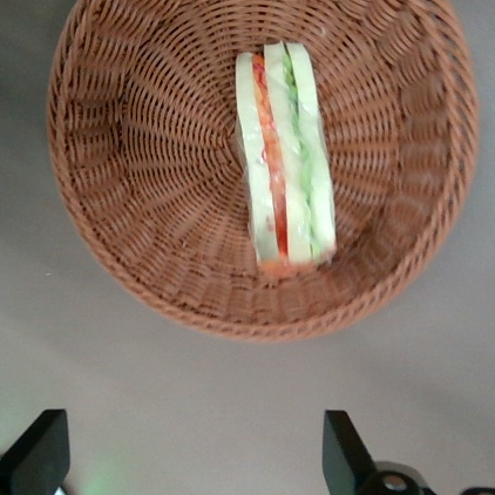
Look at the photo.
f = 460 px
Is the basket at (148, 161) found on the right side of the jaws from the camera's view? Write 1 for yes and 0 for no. 0
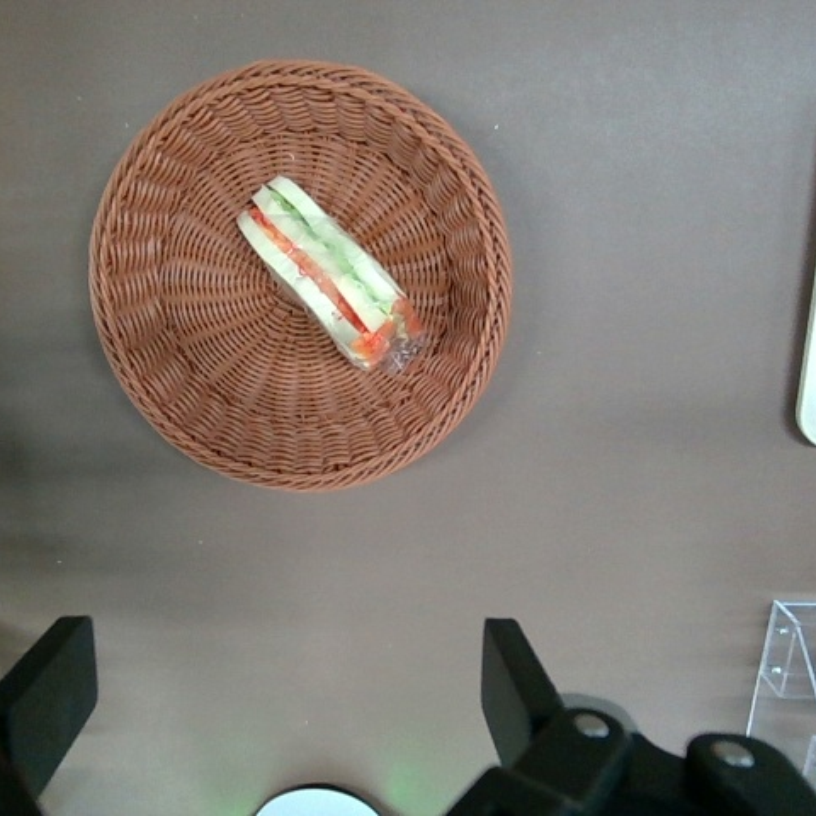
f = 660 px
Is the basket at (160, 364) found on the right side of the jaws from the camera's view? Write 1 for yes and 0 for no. 0
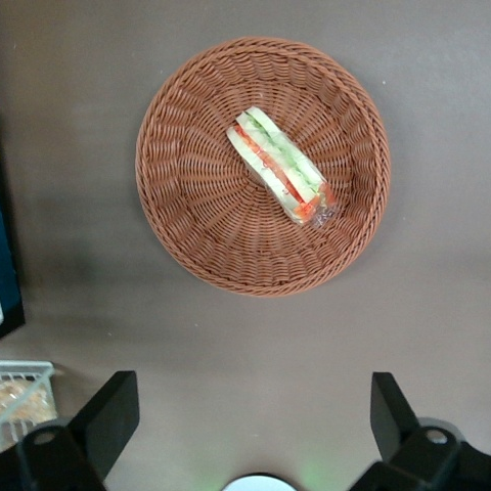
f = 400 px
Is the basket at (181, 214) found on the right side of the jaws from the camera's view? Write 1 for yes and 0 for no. 0
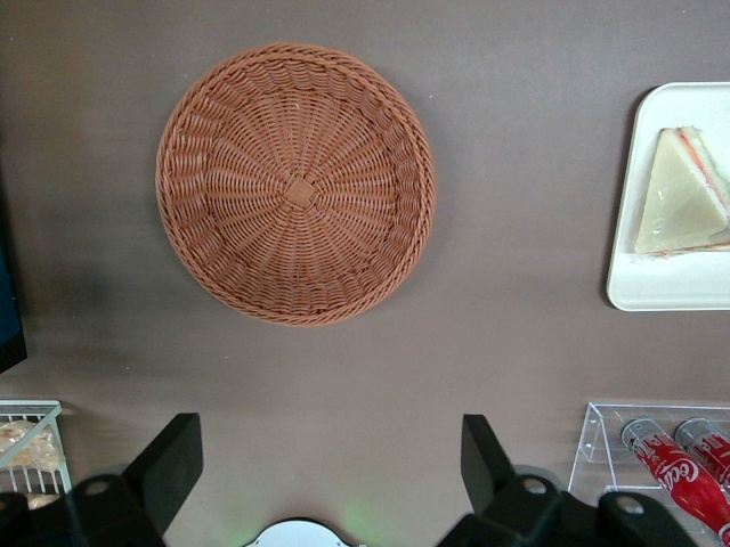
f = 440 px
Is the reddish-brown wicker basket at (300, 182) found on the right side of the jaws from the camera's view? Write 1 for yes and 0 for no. 0
